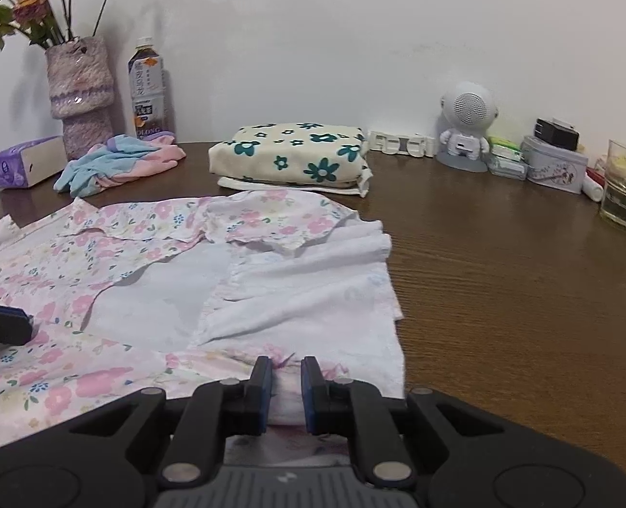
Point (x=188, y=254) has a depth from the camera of 26 centimeters.
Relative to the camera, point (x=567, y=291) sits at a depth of 24 centimeters.
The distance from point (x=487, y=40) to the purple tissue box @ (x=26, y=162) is 76 centimeters.
